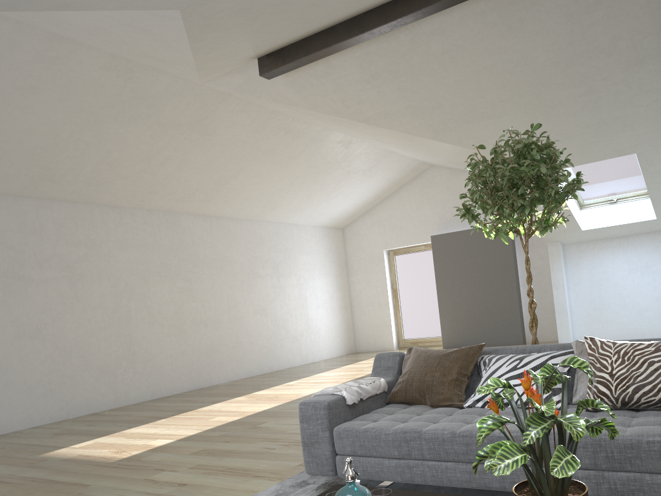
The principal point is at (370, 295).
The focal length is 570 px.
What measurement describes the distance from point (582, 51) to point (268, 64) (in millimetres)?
3087

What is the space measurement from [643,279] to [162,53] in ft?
24.3

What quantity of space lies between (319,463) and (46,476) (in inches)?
100

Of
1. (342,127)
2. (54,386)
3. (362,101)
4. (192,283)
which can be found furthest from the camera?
(192,283)

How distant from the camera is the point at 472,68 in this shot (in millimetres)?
5830

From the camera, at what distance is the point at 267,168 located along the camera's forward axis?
29.1ft

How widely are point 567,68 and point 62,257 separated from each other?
6350 millimetres

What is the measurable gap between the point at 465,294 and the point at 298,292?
10.7ft

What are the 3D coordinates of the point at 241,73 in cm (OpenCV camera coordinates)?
(-140, -241, 623)

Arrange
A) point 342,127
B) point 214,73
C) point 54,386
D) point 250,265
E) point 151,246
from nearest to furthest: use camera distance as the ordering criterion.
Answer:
point 214,73 → point 54,386 → point 342,127 → point 151,246 → point 250,265

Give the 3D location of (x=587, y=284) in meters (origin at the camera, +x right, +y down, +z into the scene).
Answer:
(3.52, -0.18, 9.30)

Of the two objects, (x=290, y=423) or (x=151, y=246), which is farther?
(x=151, y=246)

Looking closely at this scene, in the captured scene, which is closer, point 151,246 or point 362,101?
point 362,101

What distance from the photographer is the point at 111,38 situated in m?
4.66

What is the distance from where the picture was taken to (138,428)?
5.92 metres

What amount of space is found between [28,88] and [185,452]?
381 centimetres

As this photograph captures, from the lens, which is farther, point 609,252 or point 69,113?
point 609,252

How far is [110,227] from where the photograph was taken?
7.92 m

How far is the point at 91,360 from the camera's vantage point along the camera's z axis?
750 centimetres

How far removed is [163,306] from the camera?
8539mm

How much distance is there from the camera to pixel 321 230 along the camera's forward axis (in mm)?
12107

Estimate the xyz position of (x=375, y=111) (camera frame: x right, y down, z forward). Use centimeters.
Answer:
(6, -213, 662)

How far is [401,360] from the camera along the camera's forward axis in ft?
12.0
